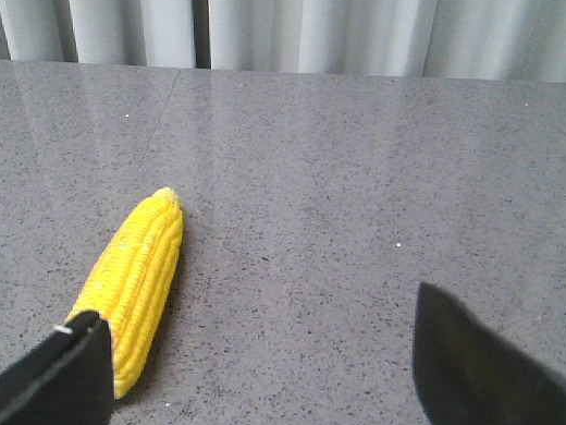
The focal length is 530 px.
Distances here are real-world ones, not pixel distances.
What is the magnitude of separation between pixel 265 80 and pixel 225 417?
466mm

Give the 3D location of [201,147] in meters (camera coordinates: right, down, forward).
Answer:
(-0.081, -0.065, 0.532)

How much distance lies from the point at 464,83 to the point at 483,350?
657 mm

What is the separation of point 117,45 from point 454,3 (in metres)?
0.43

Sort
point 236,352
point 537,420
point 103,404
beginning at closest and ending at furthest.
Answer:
point 537,420, point 103,404, point 236,352

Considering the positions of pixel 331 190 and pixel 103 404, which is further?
pixel 331 190

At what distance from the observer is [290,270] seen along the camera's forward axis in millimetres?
396

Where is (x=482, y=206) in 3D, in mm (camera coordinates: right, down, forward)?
(172, -5, 476)

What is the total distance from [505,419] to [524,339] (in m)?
0.31

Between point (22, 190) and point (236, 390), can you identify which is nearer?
point (236, 390)

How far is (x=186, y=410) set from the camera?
0.30 metres

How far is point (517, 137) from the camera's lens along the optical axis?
578 millimetres

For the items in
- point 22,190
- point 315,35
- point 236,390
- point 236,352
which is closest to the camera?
point 236,390

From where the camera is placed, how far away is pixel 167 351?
1.089 ft

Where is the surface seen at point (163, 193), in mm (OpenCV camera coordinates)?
(-91, -15, 406)

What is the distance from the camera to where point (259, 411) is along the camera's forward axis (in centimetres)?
30.5

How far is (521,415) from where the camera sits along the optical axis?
0.08m

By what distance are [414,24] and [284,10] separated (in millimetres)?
159

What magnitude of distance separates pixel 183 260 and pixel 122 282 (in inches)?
3.53

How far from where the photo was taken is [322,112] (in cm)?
60.7

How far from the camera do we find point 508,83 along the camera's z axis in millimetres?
697

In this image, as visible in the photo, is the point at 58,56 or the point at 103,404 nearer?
the point at 103,404

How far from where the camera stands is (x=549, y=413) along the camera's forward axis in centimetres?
7.4
